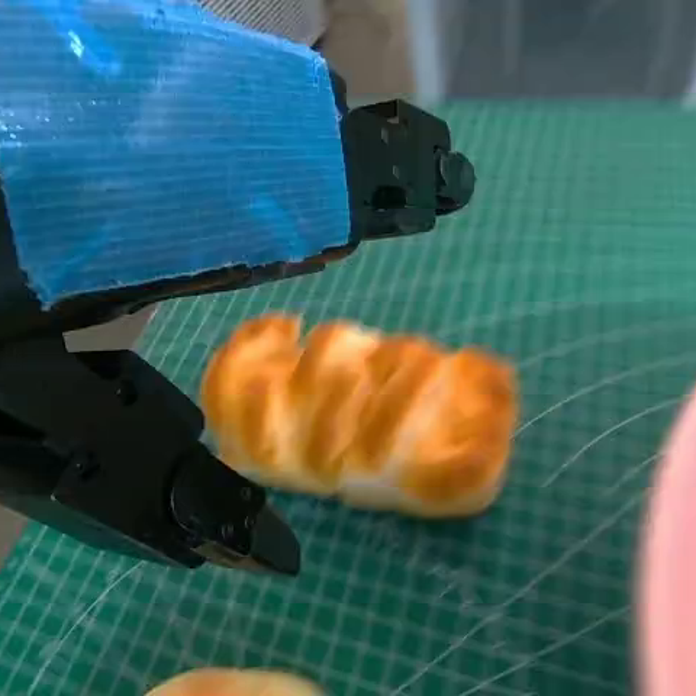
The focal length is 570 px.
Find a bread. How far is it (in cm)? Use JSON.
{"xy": [357, 413], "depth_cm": 17.9}
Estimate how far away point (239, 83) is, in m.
0.067
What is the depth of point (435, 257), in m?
0.274
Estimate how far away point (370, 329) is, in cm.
25.5
